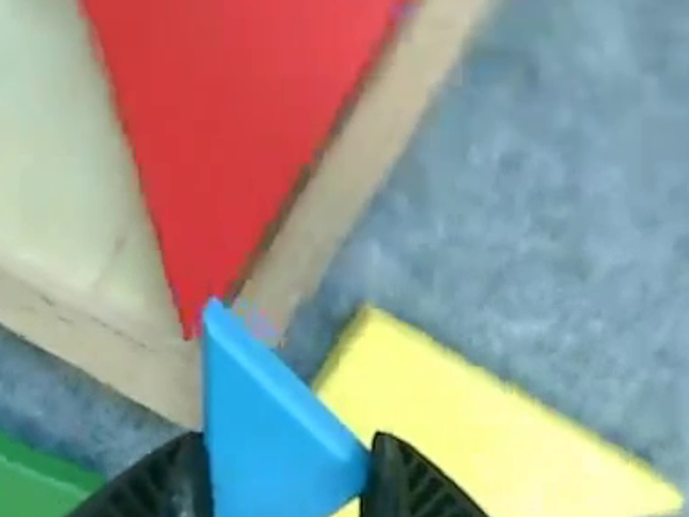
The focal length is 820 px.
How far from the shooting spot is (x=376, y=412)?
14.0 cm

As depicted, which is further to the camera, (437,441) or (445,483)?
(437,441)

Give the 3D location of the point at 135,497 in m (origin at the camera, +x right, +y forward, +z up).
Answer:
(-0.027, 0.102, -0.031)

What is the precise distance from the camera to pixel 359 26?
4.89 inches

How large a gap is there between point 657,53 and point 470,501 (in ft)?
0.254

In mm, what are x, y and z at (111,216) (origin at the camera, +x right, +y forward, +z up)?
(-39, 135, 7)

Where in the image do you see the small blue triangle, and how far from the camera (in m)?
(256, 399), 0.112 m

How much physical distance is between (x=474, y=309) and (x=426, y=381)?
0.016 m

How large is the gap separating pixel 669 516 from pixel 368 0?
4.33 inches

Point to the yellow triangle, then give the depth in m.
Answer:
[499,436], 0.140 m

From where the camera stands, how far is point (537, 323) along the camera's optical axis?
146 mm

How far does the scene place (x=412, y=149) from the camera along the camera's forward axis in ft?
0.450

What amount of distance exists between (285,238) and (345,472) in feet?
0.132

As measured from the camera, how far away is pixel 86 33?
0.128 meters

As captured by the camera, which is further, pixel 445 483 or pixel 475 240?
pixel 475 240

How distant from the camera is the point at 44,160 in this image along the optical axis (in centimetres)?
13.2

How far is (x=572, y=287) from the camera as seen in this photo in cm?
14.4

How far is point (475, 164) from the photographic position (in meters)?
0.138
